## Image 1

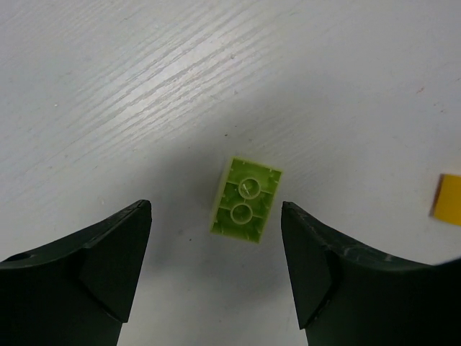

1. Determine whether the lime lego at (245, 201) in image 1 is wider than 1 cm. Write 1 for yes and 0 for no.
1
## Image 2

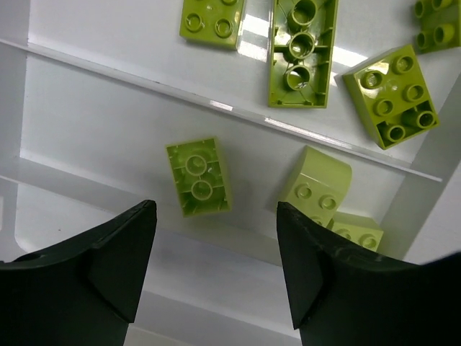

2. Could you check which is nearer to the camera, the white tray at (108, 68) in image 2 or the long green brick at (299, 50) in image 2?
the long green brick
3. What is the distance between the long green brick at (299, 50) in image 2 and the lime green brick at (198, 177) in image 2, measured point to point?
roughly 9.2 cm
